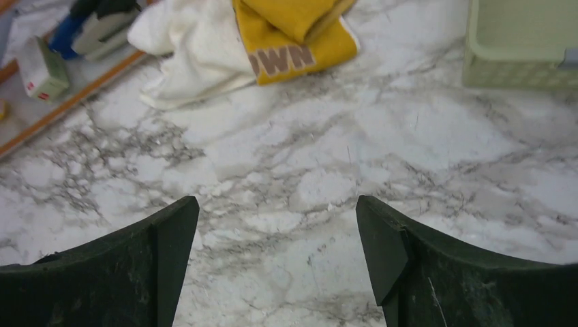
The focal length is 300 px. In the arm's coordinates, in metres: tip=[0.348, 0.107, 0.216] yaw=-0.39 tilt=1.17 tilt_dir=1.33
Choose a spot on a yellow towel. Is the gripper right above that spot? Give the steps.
Yellow towel: at (277, 23)
Where the gripper would land: (343, 225)
Error right in the image ≈ -0.055 m
Error up in the image ≈ 0.238 m
Image right, in the arm's axes = (cos(yaw), sin(yaw)) = (cos(-0.39), sin(-0.39)) = (0.925, -0.380)
Image up, in the arm's axes = (-sin(yaw), cos(yaw)) = (0.380, 0.925)
Move = error right · image right + error up · image up = -0.055 · (0.925, -0.380) + 0.238 · (0.380, 0.925) = (0.040, 0.241) m
Target = tip + move = (0.348, 0.107) + (0.040, 0.241) = (0.388, 0.348) m
Distance to move = √(0.040² + 0.241²) = 0.244 m
Lined up (within 0.02 m)? 0.244 ≥ 0.02, so no
